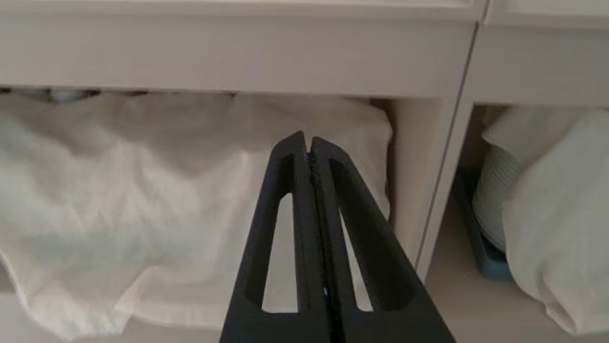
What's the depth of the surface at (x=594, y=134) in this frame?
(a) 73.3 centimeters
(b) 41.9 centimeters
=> a
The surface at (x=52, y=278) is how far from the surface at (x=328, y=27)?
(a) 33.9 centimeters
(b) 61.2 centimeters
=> b
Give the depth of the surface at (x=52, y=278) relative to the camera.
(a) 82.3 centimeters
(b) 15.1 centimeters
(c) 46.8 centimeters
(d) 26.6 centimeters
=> a
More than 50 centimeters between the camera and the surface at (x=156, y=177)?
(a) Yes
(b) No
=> a
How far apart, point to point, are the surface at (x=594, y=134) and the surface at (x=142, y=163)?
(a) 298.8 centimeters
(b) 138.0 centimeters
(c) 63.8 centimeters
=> c
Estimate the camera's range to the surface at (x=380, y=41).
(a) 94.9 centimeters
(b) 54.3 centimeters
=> b
